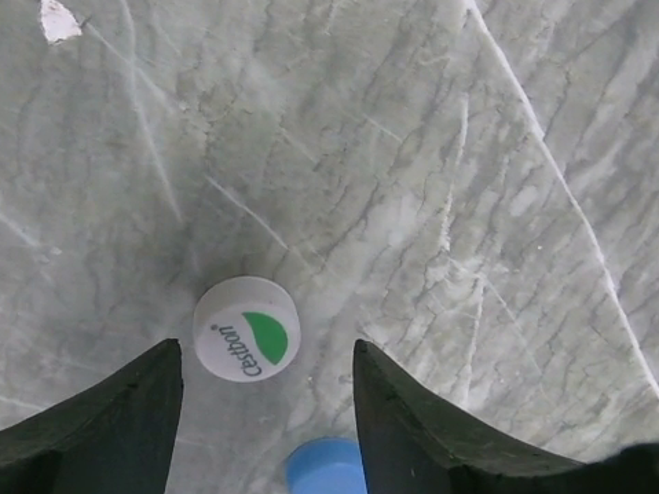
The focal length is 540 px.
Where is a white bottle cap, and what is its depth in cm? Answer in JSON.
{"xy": [248, 330], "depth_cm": 15.6}
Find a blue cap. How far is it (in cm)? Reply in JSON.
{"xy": [323, 471], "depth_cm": 19.9}
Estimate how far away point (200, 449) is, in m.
0.20
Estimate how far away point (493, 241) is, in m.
0.17
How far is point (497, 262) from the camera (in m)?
0.17
